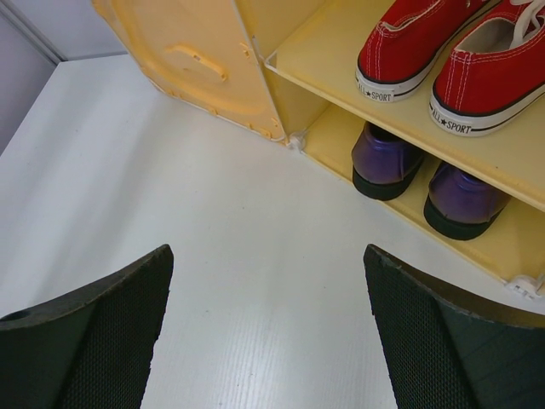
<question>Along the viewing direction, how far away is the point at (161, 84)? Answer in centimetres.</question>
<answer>65.4</answer>
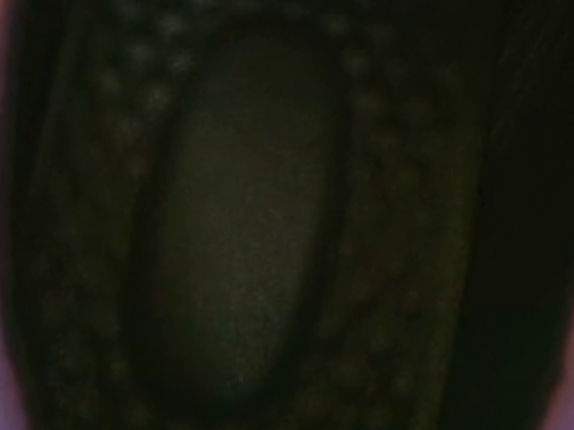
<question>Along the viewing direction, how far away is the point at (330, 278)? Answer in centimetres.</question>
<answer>12.5</answer>
